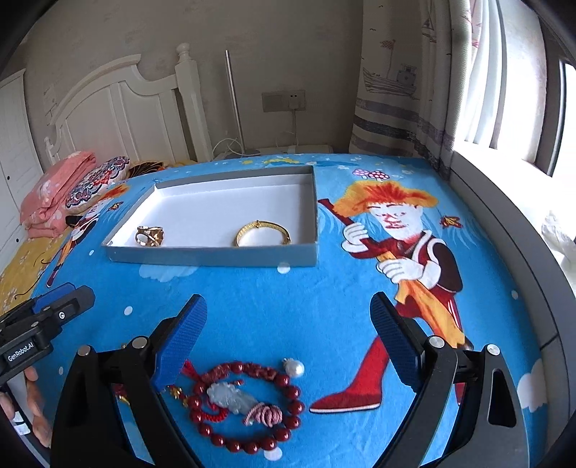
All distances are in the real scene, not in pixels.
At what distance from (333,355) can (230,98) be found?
38.40 inches

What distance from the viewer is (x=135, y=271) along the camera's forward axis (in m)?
0.235

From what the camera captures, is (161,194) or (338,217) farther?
(161,194)

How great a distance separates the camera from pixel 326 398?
12.9 centimetres

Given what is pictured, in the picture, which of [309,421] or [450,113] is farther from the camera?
[450,113]

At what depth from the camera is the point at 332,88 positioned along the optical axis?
73.4 centimetres

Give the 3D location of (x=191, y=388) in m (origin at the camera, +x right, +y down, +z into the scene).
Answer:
(-0.079, 0.120, 0.135)

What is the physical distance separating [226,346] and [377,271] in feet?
0.520

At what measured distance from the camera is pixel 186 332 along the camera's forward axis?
87 millimetres

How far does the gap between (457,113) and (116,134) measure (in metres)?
1.405

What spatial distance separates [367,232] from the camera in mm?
252

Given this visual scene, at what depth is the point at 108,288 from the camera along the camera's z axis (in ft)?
0.706

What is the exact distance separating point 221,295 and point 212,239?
0.280 ft

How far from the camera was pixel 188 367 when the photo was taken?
0.482ft

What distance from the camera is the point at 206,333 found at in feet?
0.572

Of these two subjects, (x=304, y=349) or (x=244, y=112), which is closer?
(x=304, y=349)

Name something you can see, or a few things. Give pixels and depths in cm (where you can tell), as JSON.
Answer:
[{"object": "tray", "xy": [216, 257], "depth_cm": 21.9}, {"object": "red bead bracelet", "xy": [248, 407]}]

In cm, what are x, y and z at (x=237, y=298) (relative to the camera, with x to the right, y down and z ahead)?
(-4.9, 5.7, 20.1)
